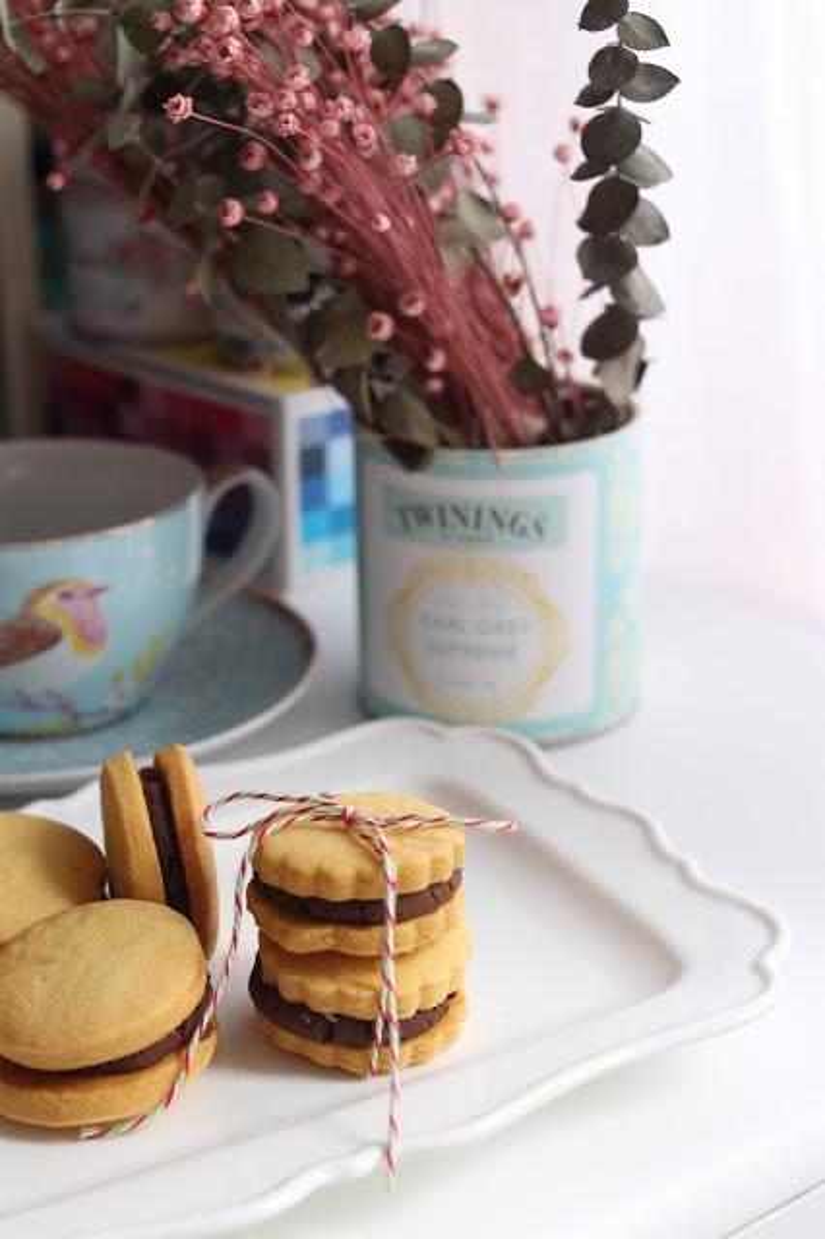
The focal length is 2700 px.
### Between the sandwich cookie @ (349, 1001) and the teacup handle @ (246, 544), which is nearer the lens?
(A) the sandwich cookie
(B) the teacup handle
A

### Between the point at (609, 332) and the round butter cookie @ (349, 934), which is nearer the lens?
(A) the round butter cookie @ (349, 934)
(B) the point at (609, 332)
A

### Tell me the distance between the camera and the stack of sandwich cookie @ (351, 936).
(A) 87.3 centimetres
(B) 60.2 centimetres
B

### Checking: how far is the chocolate filling @ (361, 905) from my camera right now?
(A) 60.2 centimetres
(B) 14.9 centimetres
(C) 29.9 centimetres
A

